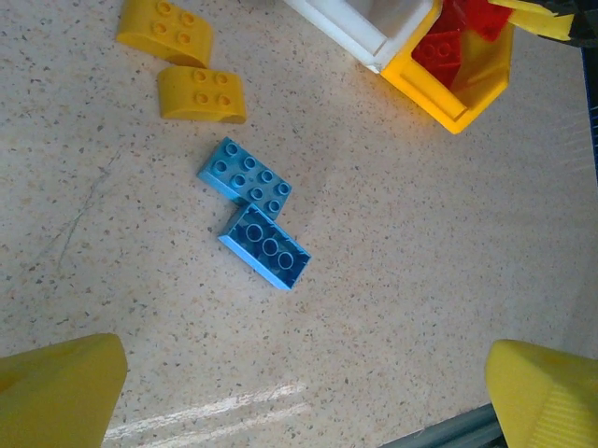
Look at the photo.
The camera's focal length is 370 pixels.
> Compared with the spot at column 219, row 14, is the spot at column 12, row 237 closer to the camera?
yes
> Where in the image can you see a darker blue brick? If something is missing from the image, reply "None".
column 266, row 246
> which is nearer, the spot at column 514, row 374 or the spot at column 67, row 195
the spot at column 514, row 374
